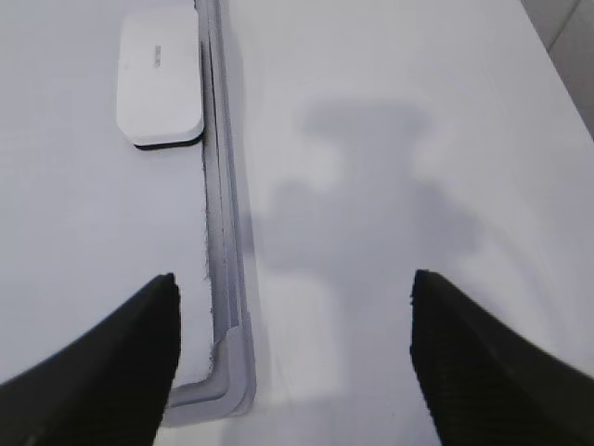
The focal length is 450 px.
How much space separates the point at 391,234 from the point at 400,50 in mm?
182

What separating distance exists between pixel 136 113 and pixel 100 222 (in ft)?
0.269

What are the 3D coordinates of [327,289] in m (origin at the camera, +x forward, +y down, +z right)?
(0.306, 0.056, 0.019)

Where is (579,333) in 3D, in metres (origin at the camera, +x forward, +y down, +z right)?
(0.292, 0.081, 0.178)

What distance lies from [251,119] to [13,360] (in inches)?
9.15

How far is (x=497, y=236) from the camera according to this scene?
324mm

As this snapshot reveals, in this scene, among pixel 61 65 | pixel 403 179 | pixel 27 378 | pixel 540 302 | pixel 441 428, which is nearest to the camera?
pixel 27 378

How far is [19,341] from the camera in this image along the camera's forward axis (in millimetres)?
283

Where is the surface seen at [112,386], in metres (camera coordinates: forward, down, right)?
(0.080, 0.031, -0.032)

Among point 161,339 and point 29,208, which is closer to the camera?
point 161,339

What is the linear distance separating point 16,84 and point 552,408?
437 millimetres

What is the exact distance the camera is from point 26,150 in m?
0.351

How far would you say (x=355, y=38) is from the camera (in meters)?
0.416

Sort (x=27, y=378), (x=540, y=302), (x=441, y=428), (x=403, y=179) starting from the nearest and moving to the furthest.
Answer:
(x=27, y=378)
(x=441, y=428)
(x=540, y=302)
(x=403, y=179)

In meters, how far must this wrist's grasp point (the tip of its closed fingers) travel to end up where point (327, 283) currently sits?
0.189

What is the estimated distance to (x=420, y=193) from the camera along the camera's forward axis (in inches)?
13.40

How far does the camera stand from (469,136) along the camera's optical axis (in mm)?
365

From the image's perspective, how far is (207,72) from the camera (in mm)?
382

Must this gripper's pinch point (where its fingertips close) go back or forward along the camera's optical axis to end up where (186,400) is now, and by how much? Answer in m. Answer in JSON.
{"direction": "forward", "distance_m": 0.135}

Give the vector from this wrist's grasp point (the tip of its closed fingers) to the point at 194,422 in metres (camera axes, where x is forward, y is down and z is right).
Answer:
(0.128, 0.092, -0.056)

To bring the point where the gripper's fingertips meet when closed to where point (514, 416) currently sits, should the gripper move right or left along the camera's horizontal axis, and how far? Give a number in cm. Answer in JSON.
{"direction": "right", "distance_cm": 3.4}

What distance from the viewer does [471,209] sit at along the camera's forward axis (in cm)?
33.4

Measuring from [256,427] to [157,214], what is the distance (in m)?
0.154

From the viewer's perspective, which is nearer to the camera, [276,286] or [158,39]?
[276,286]

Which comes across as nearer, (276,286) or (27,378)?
(27,378)

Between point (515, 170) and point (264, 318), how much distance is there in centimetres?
22.0

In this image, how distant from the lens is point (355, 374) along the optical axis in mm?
279
